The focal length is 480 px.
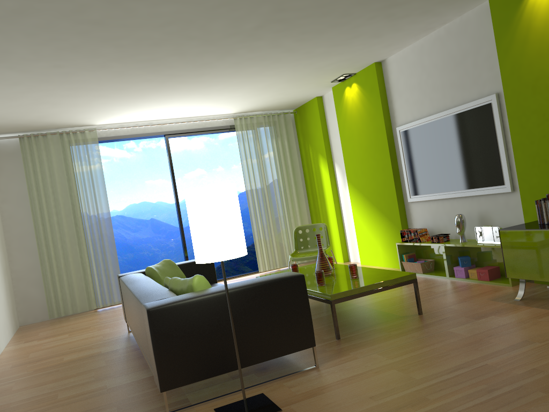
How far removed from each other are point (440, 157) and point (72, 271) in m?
5.09

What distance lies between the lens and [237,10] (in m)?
3.74

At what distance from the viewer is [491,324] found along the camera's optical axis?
3.37 meters

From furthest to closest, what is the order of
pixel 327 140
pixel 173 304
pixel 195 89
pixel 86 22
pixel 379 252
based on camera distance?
pixel 327 140 → pixel 379 252 → pixel 195 89 → pixel 86 22 → pixel 173 304

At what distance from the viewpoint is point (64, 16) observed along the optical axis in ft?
11.0

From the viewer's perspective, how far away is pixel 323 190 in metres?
7.71

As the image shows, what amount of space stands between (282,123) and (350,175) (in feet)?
5.84

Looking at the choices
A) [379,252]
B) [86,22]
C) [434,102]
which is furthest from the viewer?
[379,252]

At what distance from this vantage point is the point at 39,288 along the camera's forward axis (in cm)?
664

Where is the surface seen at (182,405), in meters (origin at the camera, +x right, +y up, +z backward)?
(-0.55, -1.19, -2.83)

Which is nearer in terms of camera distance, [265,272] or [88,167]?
[88,167]

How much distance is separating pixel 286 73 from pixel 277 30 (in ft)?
4.97

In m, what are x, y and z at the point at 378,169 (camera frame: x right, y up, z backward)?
(1.36, 0.47, -6.22)

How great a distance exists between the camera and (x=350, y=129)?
669 cm

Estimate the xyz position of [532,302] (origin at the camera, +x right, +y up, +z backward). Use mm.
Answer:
(2031, -757, -3741)

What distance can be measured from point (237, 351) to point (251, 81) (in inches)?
160

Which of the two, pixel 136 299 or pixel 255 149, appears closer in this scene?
pixel 136 299

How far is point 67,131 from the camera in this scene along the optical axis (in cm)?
676

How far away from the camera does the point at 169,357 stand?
271 centimetres

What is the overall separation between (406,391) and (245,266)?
37.5 ft

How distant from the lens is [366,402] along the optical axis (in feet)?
8.11

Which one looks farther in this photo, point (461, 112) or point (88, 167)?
point (88, 167)

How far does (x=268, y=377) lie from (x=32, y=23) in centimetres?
294
